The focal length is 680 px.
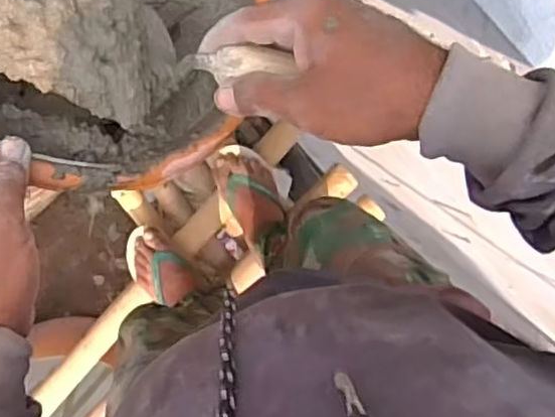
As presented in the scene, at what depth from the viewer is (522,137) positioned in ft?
1.136

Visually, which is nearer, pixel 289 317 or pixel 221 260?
pixel 289 317

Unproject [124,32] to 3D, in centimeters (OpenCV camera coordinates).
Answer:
(-10.0, -11.5, 43.1)

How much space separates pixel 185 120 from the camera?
1.705 feet

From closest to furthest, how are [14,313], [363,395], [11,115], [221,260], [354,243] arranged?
[363,395], [14,313], [11,115], [354,243], [221,260]

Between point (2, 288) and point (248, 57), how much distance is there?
0.204m

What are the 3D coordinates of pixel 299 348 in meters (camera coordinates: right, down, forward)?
(0.010, 0.070, 0.355)

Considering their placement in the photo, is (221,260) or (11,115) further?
(221,260)

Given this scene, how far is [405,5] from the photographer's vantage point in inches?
32.89

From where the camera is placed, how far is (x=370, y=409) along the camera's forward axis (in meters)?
0.288

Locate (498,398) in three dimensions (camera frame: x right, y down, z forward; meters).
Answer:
(0.088, 0.075, 0.293)

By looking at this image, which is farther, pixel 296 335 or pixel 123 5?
pixel 123 5

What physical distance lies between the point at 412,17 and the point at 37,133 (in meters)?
0.523

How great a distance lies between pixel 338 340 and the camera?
35.6 centimetres

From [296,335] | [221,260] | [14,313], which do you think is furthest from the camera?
[221,260]

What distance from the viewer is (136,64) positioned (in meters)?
0.430

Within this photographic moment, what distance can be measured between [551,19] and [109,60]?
46.6 cm

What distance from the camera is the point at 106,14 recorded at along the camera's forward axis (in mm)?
427

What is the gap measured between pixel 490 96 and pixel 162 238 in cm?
114.3

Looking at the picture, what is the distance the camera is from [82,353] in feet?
4.761

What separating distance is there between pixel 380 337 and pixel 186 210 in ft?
3.775

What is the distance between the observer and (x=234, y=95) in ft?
1.339

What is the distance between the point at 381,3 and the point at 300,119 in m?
0.567
